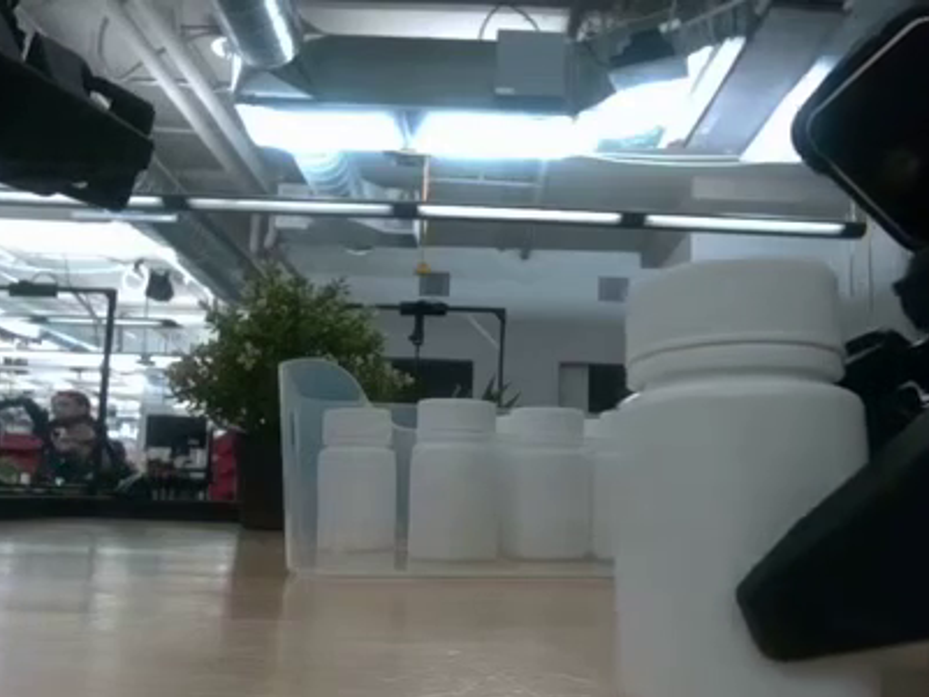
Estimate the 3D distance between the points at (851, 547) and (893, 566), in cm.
0.6
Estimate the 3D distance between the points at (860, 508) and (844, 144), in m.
0.10
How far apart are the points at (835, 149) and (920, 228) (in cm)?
2.6
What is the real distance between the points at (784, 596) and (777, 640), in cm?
0.6
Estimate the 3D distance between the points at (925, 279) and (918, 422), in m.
0.03
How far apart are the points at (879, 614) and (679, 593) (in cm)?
4.1
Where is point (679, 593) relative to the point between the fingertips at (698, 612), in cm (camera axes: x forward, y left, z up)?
1.7, -0.1, -0.1
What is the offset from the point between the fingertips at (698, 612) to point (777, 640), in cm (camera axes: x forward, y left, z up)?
-1.9, -0.6, 0.1
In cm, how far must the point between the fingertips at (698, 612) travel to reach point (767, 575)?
2.1
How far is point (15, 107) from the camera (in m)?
0.26
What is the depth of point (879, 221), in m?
0.17
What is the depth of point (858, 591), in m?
0.10
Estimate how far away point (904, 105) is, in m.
0.15
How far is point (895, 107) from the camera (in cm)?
15.2
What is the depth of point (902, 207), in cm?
16.8
